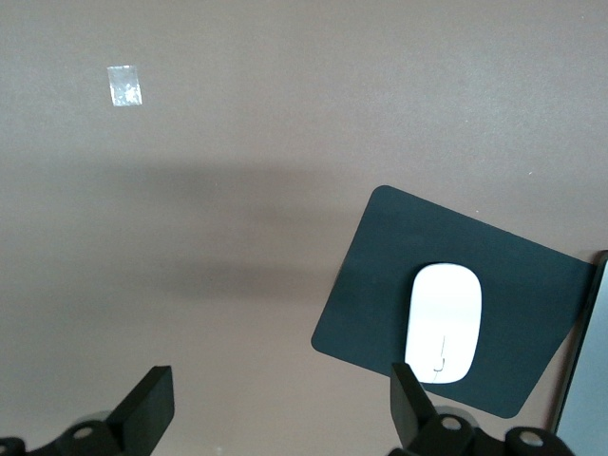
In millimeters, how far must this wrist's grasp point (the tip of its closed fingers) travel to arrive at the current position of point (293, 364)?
157

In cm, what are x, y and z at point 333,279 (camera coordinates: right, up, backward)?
(2.1, -3.8, -29.1)

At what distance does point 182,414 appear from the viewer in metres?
0.332

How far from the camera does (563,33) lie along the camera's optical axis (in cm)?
23.9

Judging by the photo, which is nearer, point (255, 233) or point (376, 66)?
point (376, 66)

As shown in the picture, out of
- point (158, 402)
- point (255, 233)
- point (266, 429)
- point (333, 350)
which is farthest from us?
point (266, 429)

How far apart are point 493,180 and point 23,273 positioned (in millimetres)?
379

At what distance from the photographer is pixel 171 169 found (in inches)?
10.78

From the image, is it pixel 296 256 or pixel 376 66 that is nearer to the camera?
pixel 376 66

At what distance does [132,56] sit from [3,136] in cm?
11.8

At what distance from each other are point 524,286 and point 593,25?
183 mm

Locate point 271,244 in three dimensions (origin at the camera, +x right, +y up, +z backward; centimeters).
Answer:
(-2.8, -1.0, -28.6)

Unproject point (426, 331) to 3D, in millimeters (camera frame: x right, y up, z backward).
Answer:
(90, -75, -278)

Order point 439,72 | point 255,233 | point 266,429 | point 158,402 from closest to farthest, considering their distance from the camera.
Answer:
point 158,402 < point 439,72 < point 255,233 < point 266,429

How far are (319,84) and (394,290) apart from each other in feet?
0.540

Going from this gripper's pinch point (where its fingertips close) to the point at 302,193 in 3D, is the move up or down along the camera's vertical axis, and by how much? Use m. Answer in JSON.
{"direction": "up", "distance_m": 0.091}

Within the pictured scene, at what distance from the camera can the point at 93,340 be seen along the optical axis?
316mm

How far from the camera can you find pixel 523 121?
25.4 cm

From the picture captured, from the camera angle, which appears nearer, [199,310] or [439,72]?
[439,72]

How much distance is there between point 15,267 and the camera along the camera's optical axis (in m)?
0.301

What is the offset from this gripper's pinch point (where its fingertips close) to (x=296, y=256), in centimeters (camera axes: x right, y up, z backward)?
(0.2, 4.4, -12.3)

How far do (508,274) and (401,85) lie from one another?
165mm

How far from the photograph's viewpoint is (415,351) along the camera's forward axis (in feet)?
0.929

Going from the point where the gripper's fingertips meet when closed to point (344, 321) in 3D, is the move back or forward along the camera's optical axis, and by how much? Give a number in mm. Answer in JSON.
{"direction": "forward", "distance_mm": 136}

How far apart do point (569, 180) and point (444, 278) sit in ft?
0.374

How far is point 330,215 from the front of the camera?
0.912 ft

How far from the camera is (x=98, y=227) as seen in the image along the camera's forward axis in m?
0.288
